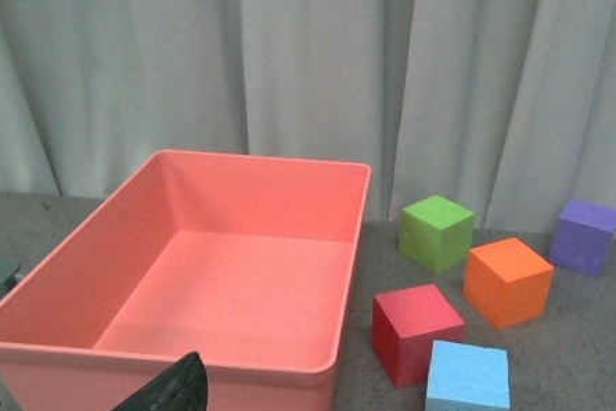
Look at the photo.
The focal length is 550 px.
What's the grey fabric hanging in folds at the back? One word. Curtain
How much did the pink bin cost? Can't tell the price from a photo.
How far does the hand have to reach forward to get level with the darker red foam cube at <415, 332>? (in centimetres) around 28.5cm
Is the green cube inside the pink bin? No, it's outside it.
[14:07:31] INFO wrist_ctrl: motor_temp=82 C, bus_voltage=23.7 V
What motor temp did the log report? 82 C
